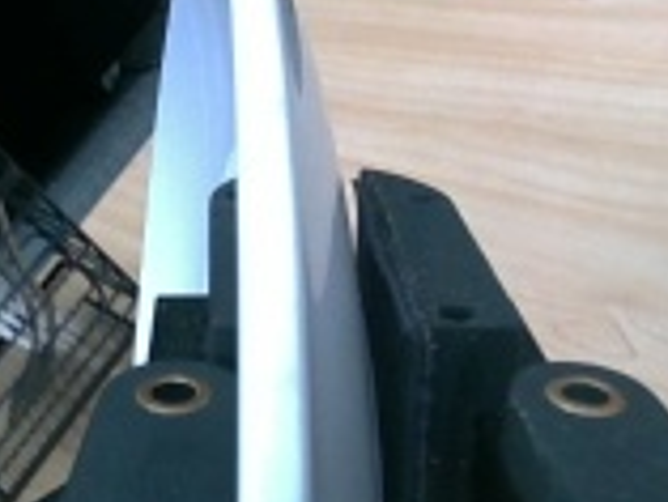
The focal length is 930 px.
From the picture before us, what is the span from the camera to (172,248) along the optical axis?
0.565 ft

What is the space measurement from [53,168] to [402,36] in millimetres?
1159

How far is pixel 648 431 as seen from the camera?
2.74 inches

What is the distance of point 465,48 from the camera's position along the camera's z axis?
0.466m

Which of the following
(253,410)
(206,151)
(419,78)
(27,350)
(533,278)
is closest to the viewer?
(253,410)

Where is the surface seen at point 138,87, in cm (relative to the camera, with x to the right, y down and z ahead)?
(-36.3, -30.3, 166.7)

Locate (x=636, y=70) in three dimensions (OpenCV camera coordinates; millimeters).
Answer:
(129, -79, 408)

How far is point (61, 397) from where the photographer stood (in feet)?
1.372

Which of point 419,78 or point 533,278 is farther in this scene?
point 419,78

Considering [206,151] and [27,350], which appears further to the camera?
[27,350]

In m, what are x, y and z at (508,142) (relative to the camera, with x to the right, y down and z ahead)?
(0.076, -0.048, 0.416)

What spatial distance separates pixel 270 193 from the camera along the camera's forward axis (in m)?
0.074

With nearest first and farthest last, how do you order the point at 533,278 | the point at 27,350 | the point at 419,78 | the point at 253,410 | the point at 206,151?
the point at 253,410 < the point at 206,151 < the point at 533,278 < the point at 27,350 < the point at 419,78

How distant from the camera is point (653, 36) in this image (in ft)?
1.363

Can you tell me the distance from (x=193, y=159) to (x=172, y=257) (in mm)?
21

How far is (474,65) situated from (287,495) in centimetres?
41.5

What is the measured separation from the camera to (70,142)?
153.2cm

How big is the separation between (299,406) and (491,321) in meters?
0.021

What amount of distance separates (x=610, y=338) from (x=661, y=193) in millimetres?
65

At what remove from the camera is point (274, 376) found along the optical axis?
6.7 cm

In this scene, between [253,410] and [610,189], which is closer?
[253,410]

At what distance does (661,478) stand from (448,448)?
0.063 feet

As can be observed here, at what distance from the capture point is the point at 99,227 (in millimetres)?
516
